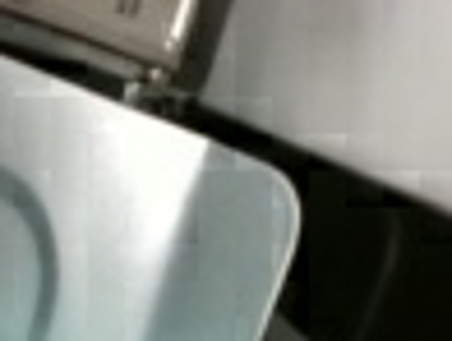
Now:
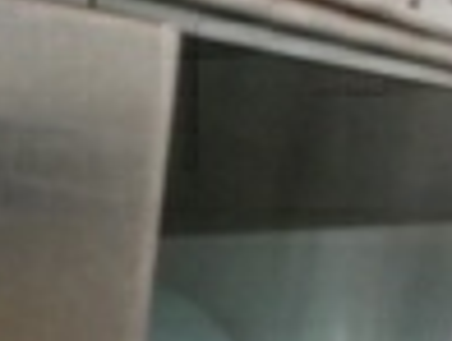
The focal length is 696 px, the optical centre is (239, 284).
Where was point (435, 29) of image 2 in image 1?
out of view
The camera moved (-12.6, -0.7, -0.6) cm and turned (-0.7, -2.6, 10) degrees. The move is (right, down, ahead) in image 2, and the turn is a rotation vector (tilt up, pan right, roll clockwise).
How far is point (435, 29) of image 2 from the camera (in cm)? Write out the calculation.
In image 1: out of view, so can't triangulate
Estimated depth ~ 11.9 cm
